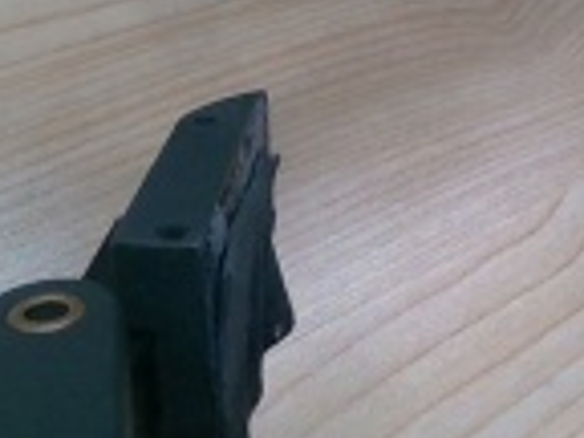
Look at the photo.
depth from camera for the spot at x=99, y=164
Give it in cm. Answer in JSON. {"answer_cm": 17.2}
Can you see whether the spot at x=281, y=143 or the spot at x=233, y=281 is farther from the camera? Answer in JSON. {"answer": "spot at x=281, y=143"}
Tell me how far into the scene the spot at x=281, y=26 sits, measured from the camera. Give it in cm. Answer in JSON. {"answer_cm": 19.3}
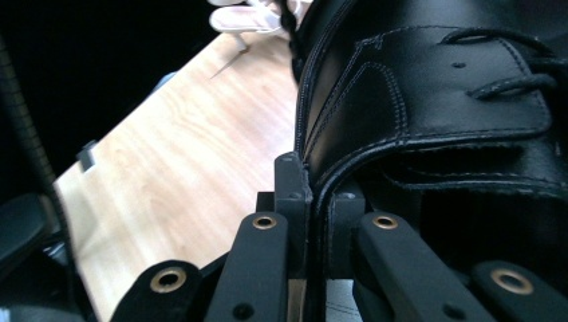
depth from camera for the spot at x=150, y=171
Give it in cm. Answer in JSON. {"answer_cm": 42.0}
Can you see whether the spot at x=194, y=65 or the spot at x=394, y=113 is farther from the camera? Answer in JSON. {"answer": "spot at x=194, y=65"}
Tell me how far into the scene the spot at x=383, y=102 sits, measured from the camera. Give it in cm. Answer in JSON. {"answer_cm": 9.1}
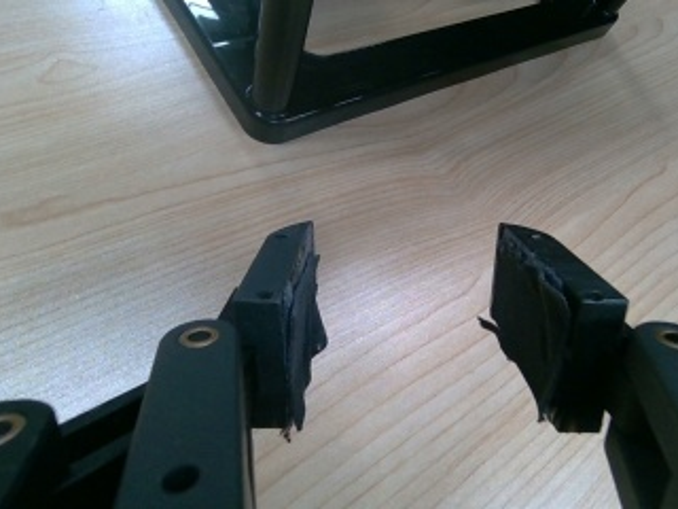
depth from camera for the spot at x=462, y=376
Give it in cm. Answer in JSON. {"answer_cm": 17.2}
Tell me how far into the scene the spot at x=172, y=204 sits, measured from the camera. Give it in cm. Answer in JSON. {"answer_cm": 17.3}
